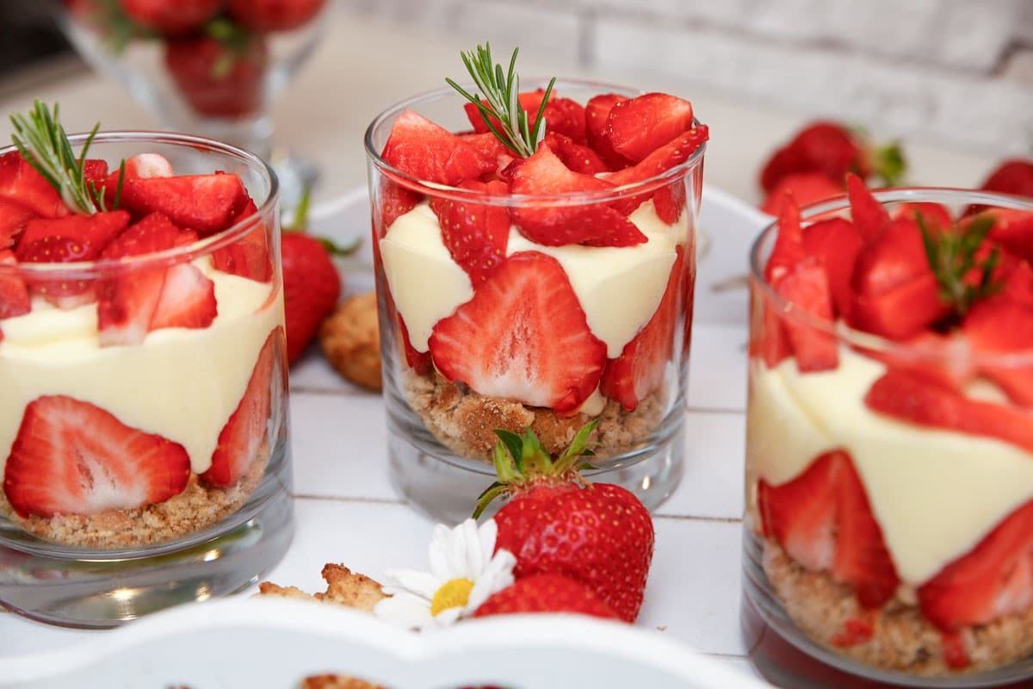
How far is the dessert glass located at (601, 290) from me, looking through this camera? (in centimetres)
41.3 cm, roughly.

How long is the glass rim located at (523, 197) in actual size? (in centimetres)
Around 7.7 cm, longest side.

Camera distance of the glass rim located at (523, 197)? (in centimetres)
40.5 cm.

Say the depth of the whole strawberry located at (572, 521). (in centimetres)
Somewhere near 39.6 cm.

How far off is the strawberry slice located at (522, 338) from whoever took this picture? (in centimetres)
41.8 cm or so.

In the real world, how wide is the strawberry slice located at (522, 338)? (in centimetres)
The strawberry slice located at (522, 338): about 3.9 cm.

